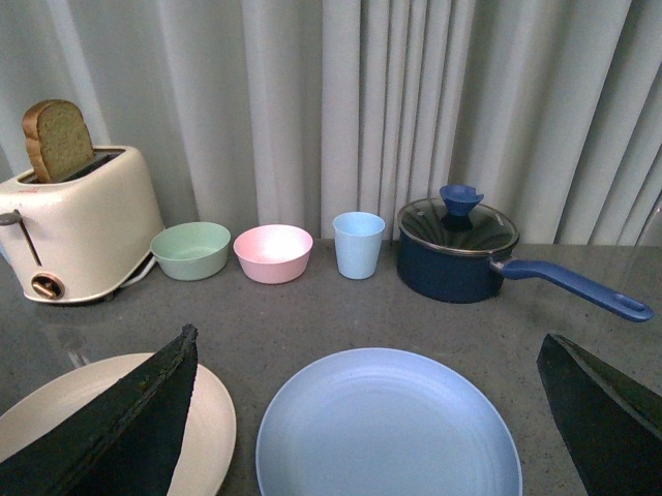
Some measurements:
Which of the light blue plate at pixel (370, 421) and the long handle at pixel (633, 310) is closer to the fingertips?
The light blue plate
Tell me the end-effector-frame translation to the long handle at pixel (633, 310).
Right: 0.296 m; down: 0.186 m; forward: 0.252 m
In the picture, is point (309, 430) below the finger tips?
Yes
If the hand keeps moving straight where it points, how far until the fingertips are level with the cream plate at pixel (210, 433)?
About 0.164 m
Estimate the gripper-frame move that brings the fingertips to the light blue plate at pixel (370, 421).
Right: 0.030 m; down: 0.271 m; forward: 0.187 m
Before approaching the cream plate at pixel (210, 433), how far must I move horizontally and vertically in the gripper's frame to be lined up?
Left: 0.119 m; down: 0.259 m
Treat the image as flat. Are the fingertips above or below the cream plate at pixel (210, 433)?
Above
